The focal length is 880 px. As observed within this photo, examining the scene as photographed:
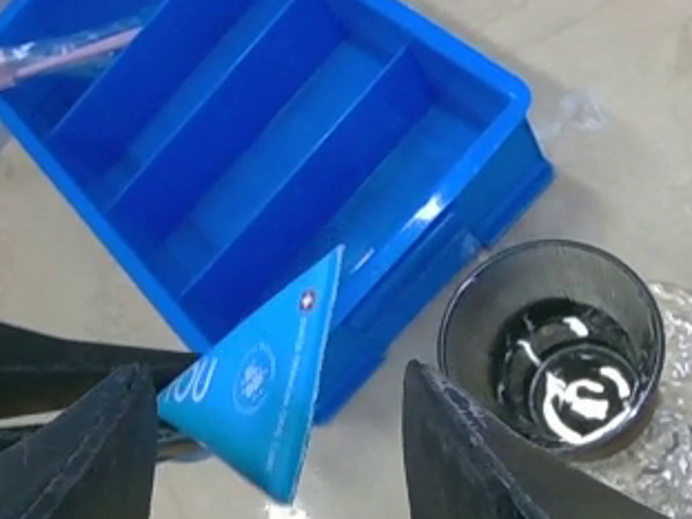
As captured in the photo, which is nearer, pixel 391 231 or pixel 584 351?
pixel 584 351

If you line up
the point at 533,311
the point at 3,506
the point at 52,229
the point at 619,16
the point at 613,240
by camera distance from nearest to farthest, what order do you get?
the point at 3,506
the point at 533,311
the point at 613,240
the point at 619,16
the point at 52,229

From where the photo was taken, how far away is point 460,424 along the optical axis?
4.41 inches

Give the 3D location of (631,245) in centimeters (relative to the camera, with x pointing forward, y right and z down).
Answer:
(44.5, 14.1, -0.7)

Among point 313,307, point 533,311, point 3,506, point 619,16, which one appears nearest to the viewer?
point 3,506

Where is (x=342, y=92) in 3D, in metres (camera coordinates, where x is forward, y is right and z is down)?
(0.540, -0.003, -0.103)

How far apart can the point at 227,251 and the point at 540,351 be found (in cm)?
17.2

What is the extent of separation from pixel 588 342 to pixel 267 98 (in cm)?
25.2

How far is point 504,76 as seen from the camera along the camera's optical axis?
1.333 ft

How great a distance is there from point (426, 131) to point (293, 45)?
96 millimetres

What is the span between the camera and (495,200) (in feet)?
1.47

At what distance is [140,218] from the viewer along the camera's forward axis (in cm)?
52.6

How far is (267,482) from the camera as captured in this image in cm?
15.4

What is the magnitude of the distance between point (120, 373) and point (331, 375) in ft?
1.04

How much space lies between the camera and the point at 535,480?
0.09m

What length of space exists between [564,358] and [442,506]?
29.8 cm

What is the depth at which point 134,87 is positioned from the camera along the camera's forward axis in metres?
0.57

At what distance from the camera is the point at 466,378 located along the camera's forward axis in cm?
35.6

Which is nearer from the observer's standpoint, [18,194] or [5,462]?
[5,462]

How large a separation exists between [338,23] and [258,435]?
1.366 feet

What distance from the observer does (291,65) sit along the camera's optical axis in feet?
1.75

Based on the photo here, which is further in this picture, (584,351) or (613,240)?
(613,240)

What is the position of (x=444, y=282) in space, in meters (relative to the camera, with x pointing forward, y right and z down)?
(0.473, 0.052, 0.013)
